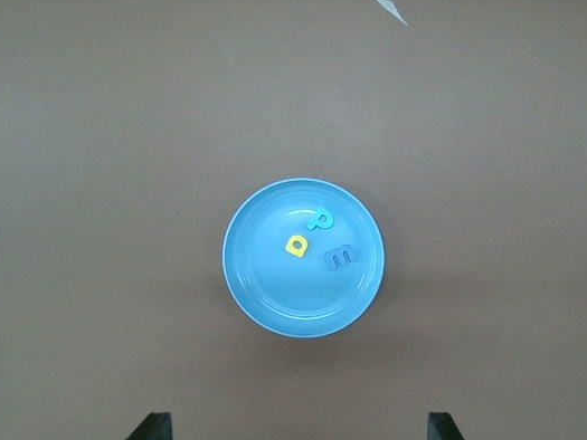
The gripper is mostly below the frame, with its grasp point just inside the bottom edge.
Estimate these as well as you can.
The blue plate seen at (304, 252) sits 390 mm from the gripper's fingertips.
